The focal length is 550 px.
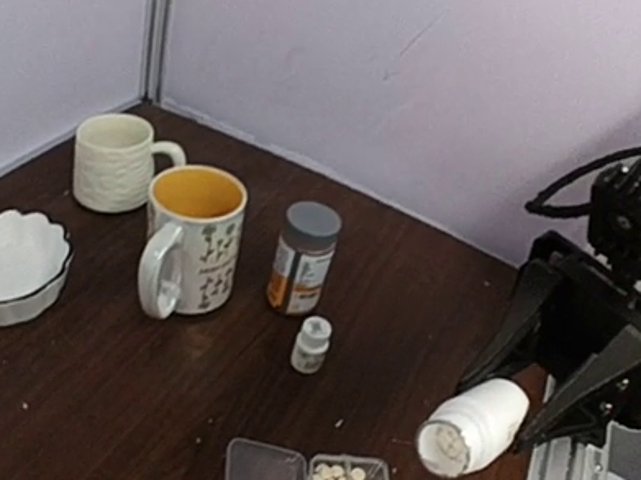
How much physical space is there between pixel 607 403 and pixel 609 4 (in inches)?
21.13

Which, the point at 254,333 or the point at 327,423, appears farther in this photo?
the point at 254,333

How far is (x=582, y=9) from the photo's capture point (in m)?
0.59

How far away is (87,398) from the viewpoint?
423mm

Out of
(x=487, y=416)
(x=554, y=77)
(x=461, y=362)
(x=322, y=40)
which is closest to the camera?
(x=487, y=416)

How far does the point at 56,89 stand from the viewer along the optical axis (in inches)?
28.00

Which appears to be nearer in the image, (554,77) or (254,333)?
(254,333)

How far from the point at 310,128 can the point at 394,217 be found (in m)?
0.20

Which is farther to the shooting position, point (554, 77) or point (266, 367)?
point (554, 77)

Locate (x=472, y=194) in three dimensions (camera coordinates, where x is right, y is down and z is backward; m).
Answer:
(0.217, -0.068, -0.771)

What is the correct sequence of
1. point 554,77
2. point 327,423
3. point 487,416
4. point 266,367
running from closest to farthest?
point 487,416 < point 327,423 < point 266,367 < point 554,77

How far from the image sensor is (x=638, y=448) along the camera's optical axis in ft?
1.68

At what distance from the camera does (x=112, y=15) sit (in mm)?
748

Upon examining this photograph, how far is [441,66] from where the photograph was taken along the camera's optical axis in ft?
2.32

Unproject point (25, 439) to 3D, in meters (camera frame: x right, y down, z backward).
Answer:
(-0.238, 0.154, -0.377)

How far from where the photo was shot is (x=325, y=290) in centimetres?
59.7

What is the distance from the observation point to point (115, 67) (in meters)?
0.81

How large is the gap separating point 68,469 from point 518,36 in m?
0.68

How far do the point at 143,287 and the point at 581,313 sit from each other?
0.34 m

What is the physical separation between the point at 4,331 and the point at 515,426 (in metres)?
0.45

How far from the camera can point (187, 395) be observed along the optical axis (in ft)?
1.48

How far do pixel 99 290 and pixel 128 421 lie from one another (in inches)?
6.25

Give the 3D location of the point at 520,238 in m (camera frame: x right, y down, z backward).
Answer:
(0.290, -0.007, -0.769)
